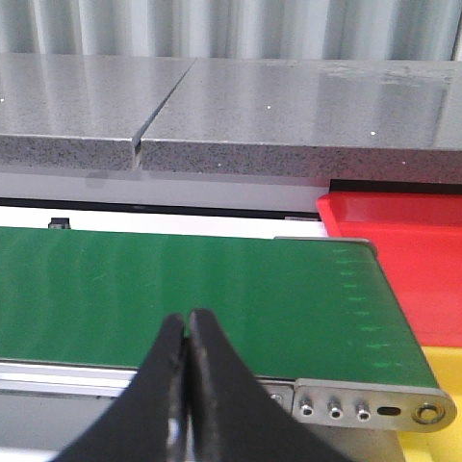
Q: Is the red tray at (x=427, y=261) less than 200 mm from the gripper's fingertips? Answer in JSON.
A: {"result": false}
